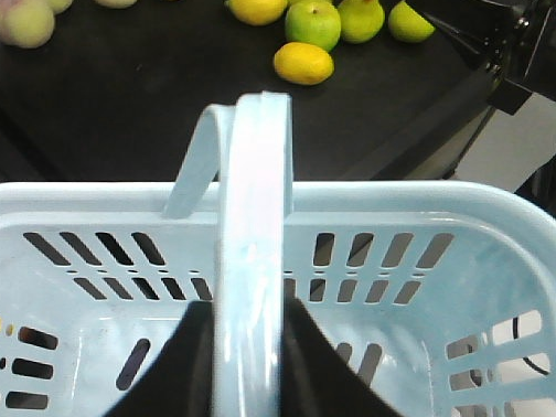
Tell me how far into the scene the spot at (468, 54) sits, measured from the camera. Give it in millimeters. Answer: 381 mm.
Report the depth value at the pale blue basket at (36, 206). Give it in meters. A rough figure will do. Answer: 0.24 m.
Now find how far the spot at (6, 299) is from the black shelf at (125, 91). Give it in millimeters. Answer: 486 mm.
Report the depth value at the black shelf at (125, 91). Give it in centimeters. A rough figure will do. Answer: 70 cm.
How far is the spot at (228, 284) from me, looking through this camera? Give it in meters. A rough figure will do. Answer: 0.11 m.
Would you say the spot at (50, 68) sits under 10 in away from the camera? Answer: No.
